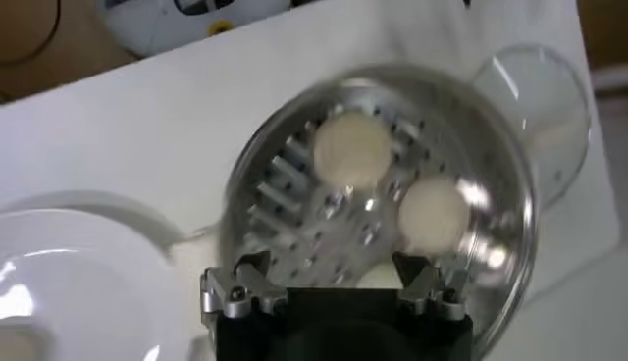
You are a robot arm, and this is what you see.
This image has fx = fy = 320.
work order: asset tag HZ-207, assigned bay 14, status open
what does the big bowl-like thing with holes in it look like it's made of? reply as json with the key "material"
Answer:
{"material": "metal"}
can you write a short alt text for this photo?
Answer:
a robot gripper hovers over a shiny container holding pale round pieces on a white table.
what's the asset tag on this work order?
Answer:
the asset tag is HZ-207.
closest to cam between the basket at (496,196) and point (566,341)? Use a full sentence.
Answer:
Between point (566,341) and the basket at (496,196), the nearer to the camera turns out to be the basket at (496,196).
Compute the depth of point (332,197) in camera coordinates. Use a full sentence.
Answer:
The picture puts point (332,197) at a depth of 32 centimetres.
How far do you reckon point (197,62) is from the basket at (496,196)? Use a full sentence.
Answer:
Measured point to point, point (197,62) and the basket at (496,196) are 39 centimetres apart.
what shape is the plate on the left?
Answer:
round
